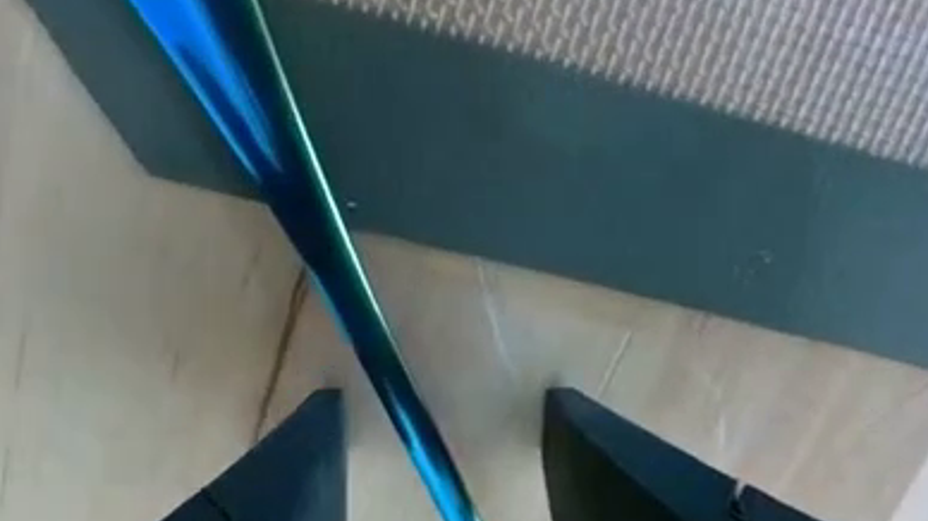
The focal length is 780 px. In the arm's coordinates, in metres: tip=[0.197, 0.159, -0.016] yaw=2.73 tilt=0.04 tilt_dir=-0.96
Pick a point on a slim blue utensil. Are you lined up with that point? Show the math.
Slim blue utensil: pixel (348, 304)
Spot straight below the gripper: (463, 431)
Gap right in the image ≈ -0.016 m
Gap up in the image ≈ 0.021 m
Image right, in the arm's axes = (cos(yaw), sin(yaw)) = (cos(2.73), sin(2.73)) = (-0.916, 0.400)
Image up, in the arm's axes = (-sin(yaw), cos(yaw)) = (-0.400, -0.916)
Move = gap right × image right + gap up × image up = -0.016 × (-0.916, 0.400) + 0.021 × (-0.400, -0.916) = (0.006, -0.026) m
Goal = tip + move = (0.197, 0.159) + (0.006, -0.026) = (0.203, 0.133) m
Length of the move = √(0.006² + (-0.026)²) = 0.027 m
Lined up (within 0.02 m)? 0.027 ≥ 0.02, so no
